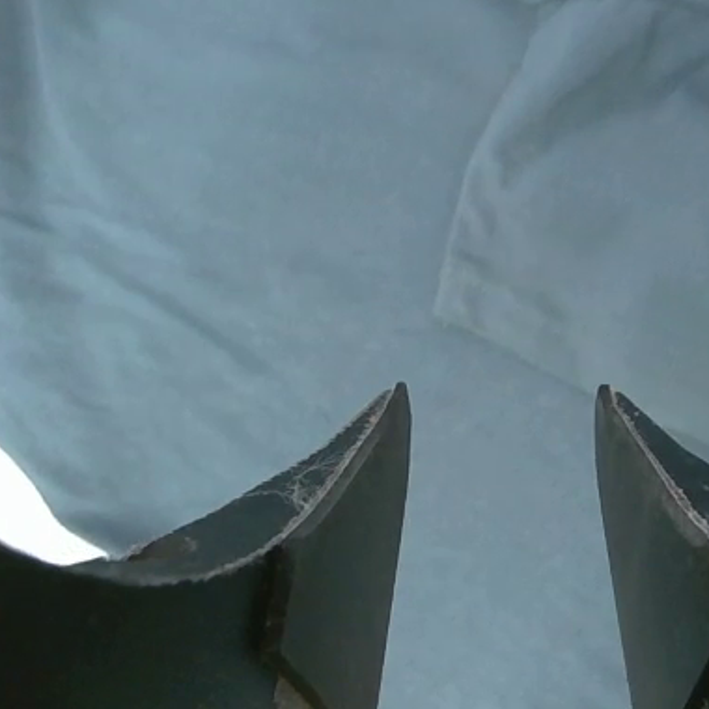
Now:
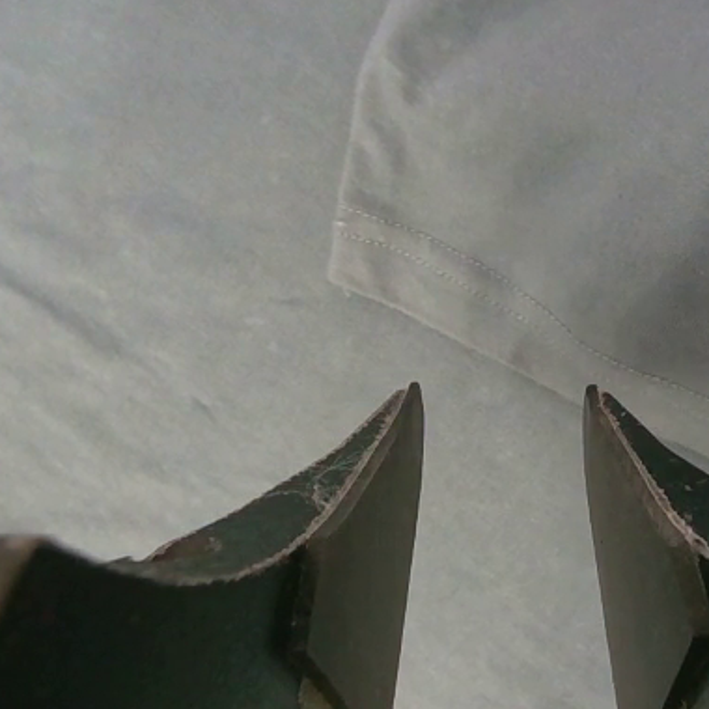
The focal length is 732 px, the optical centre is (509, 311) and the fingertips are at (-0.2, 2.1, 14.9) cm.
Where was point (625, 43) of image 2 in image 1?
[654, 151]
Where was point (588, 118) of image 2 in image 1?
[628, 201]
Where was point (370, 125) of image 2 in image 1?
[472, 203]
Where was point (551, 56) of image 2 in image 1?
[603, 160]
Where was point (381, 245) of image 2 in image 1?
[476, 287]
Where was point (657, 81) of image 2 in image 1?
[676, 177]
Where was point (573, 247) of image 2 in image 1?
[615, 289]
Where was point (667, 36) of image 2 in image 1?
[682, 147]
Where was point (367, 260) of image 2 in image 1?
[464, 298]
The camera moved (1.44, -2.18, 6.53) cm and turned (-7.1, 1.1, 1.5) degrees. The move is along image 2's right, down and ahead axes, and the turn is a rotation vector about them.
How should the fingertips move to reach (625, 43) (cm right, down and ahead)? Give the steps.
Match in image 1: (654, 151)
Lens distortion: small
Corrected for the turn = (654, 151) rotated by (7.1, -1.1, -1.5) degrees = (639, 50)
Shift in x = 639 - 625 = 14 px
Pixels from centre = 639 - 509 = 130 px
Depth = (focal length * move right - pixels from centre * move ahead) / shift = (732 * 1.44 - 130 * 6.53) / 14 = (1054.08 - 848.9) / 14 = 205.18 / 14 = 14.7 cm
Right of the camera = (x - centre x) * depth / focal length = (625 - 509) * 14.7 / 732 = 2.3 cm
Down from the camera = (y - centre y) * depth / focal length = (43 - 311) * 14.7 / 732 = -5.4 cm
From the fingertips = (right, down, depth) - fingertips = (2.3, -5.4, 14.7) - (-0.2, 2.1, 14.9) = (2.5, -7.5, -0.2) cm
Between the fingers? no
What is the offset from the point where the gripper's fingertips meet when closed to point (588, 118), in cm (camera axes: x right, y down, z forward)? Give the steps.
Match in image 1: (628, 201)
Lens distortion: small
Corrected for the turn = (628, 201) rotated by (7.1, -1.1, -1.5) degrees = (612, 103)
Shift in x = 612 - 588 = 24 px
Pixels from centre = 612 - 509 = 103 px
Depth = (focal length * move right - pixels from centre * move ahead) / shift = (732 * 1.44 - 103 * 6.53) / 24 = (1054.08 - 672.59) / 24 = 381.49 / 24 = 15.9 cm
Right of the camera = (x - centre x) * depth / focal length = (588 - 509) * 15.9 / 732 = 1.7 cm
Down from the camera = (y - centre y) * depth / focal length = (118 - 311) * 15.9 / 732 = -4.2 cm
From the fingertips = (right, down, depth) - fingertips = (1.7, -4.2, 15.9) - (-0.2, 2.1, 14.9) = (1.9, -6.3, 1.0) cm
Between the fingers? no
